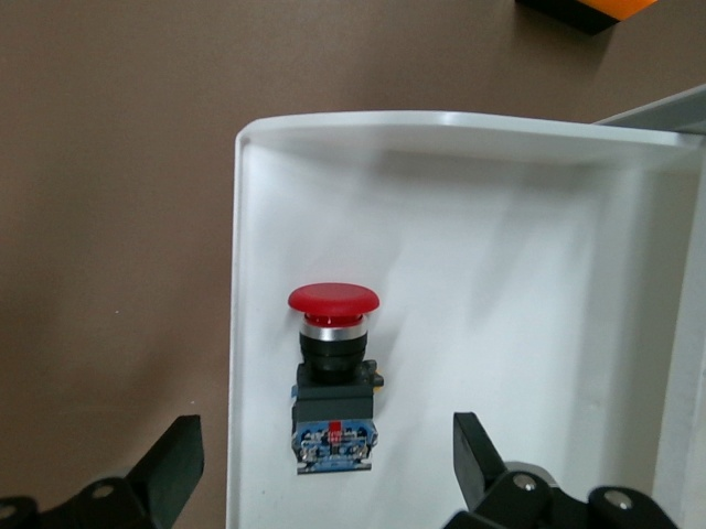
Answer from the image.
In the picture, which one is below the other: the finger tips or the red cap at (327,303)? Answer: the finger tips
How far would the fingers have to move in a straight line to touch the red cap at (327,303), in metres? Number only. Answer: 0.049
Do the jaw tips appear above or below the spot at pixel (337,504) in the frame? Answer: above
